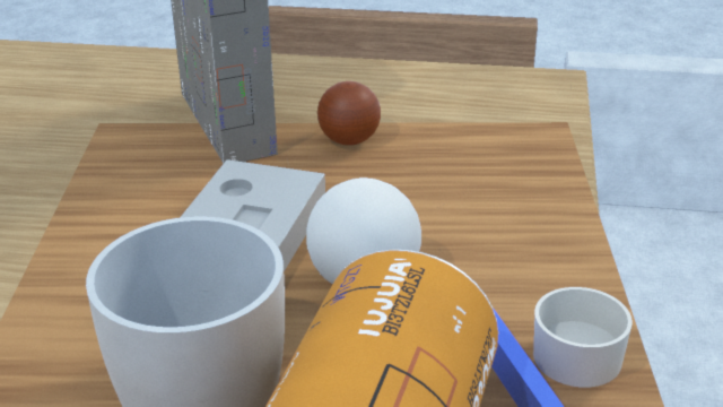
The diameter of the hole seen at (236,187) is 0.02 metres.
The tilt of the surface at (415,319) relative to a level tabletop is 19 degrees.
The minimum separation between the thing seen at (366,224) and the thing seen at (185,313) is 0.04 metres.
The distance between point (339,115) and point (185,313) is 0.19 metres.
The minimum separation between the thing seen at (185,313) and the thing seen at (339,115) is 0.18 metres.
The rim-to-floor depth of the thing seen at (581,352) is 0.02 metres.
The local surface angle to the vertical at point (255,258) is 1 degree.
